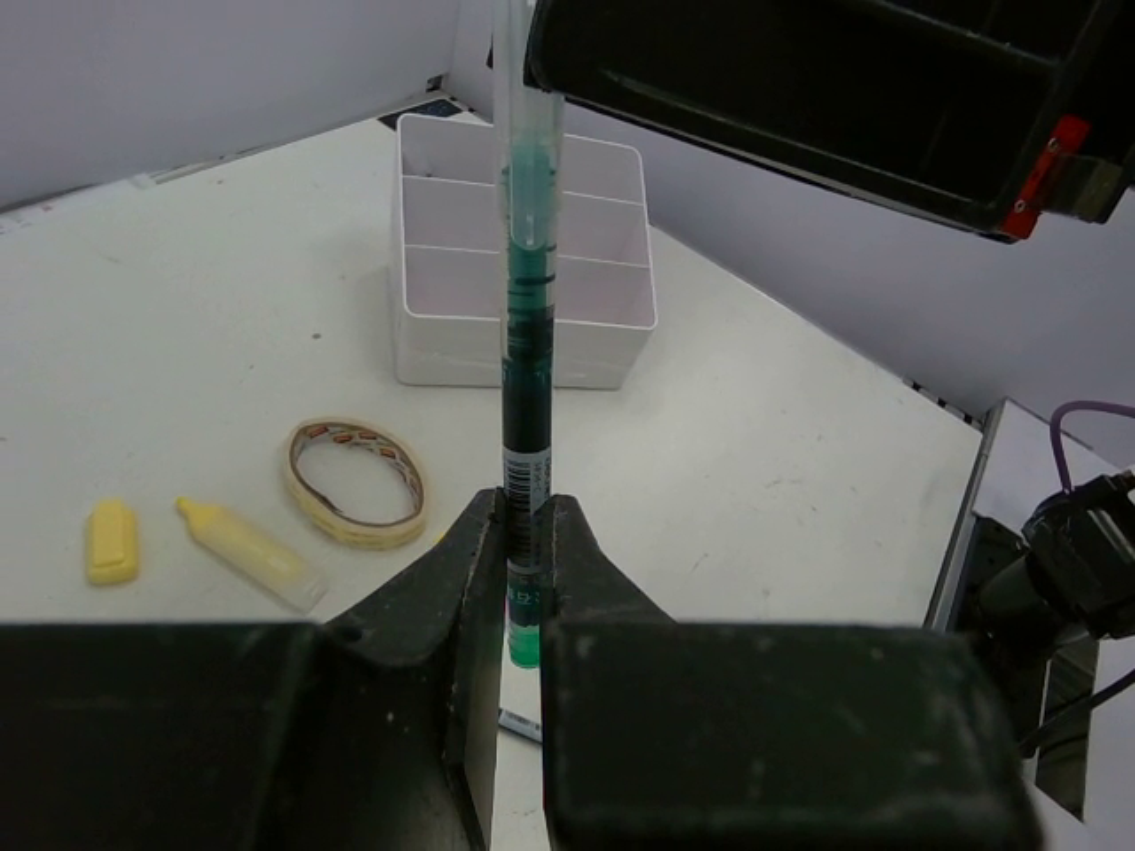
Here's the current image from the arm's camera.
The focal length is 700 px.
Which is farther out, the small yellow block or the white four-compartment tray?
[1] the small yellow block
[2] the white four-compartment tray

2

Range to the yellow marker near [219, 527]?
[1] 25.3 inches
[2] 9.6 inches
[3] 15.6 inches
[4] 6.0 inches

3

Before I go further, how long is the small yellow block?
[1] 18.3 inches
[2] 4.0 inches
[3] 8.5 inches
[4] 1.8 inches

4

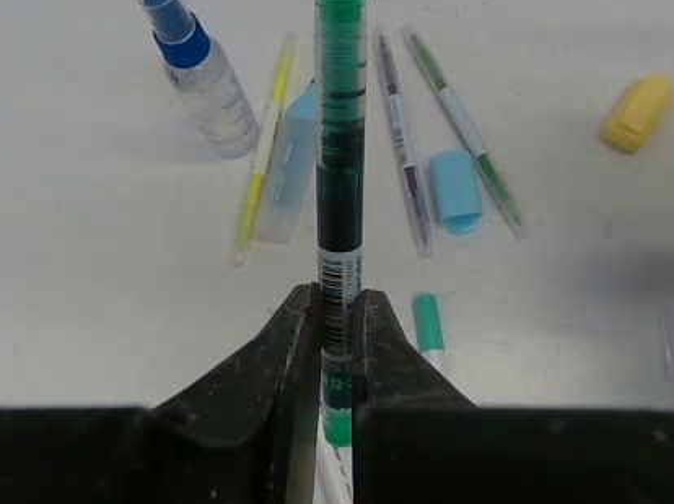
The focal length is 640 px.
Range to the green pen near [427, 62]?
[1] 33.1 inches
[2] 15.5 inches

2

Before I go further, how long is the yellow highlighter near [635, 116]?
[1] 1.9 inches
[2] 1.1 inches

1

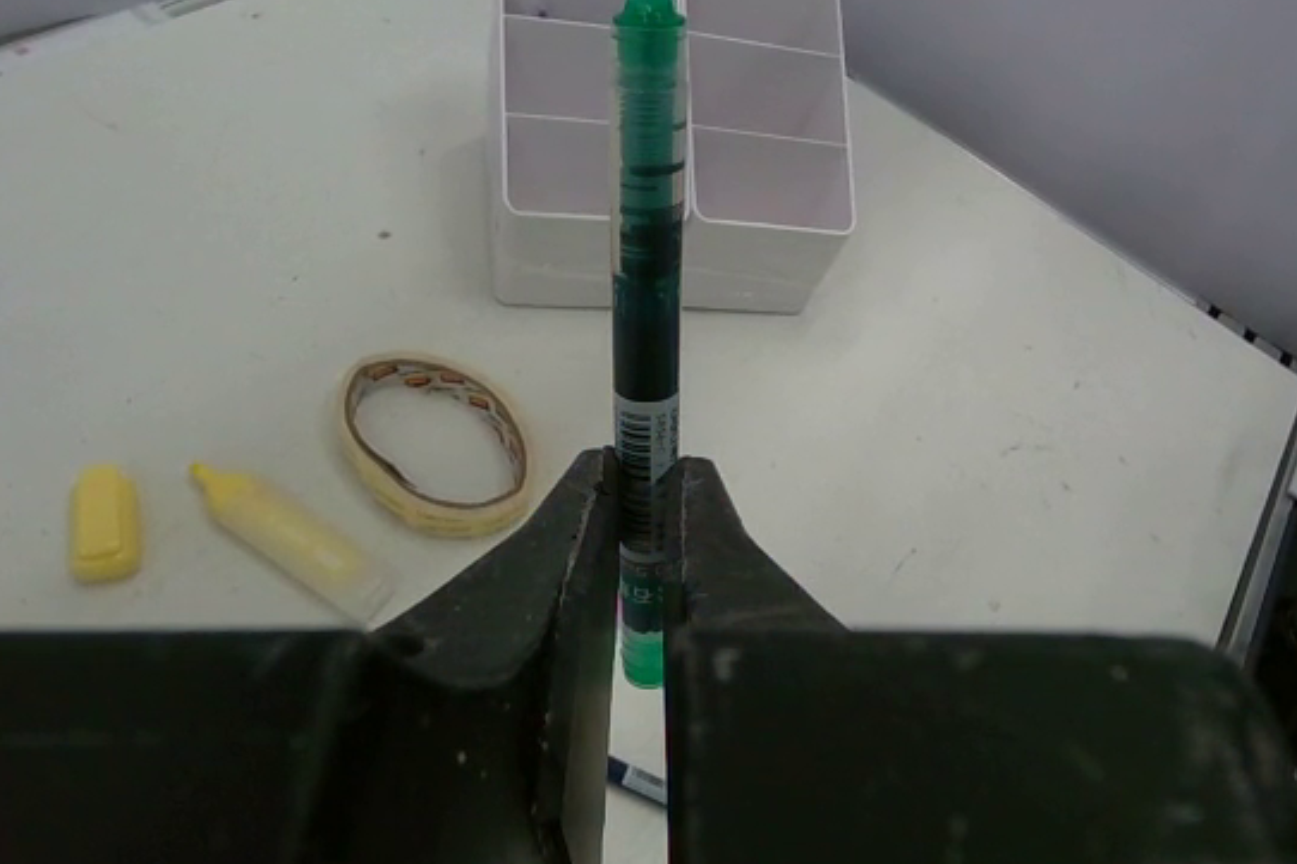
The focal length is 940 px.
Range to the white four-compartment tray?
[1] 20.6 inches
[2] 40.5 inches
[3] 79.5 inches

1

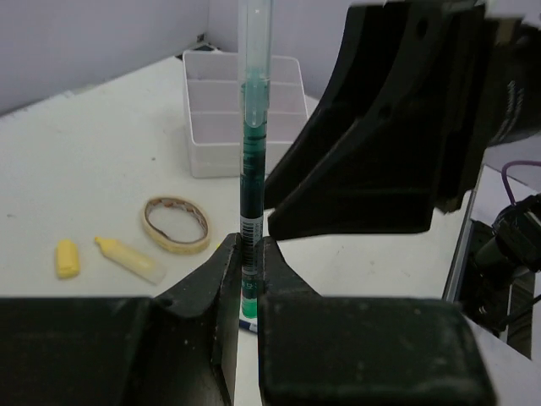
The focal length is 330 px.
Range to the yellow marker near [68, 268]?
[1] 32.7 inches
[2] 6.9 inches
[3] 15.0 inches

3

